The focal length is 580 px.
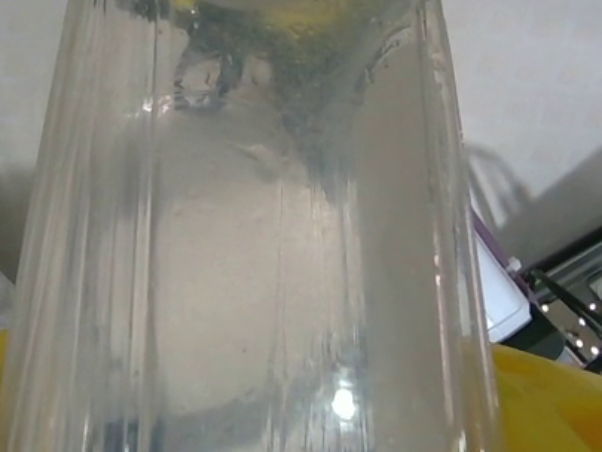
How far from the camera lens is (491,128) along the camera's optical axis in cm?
83.9

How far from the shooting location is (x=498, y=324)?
1.357ft

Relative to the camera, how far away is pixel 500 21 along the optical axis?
774 mm

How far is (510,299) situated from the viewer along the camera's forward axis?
410 millimetres

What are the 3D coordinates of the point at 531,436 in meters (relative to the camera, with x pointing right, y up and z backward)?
(0.026, -0.024, -0.072)

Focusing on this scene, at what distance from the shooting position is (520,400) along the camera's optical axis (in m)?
0.077

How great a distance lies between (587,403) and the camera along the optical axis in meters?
0.076

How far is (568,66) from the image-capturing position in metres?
0.809

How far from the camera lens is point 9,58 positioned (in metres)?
0.628

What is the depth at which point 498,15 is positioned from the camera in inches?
30.29
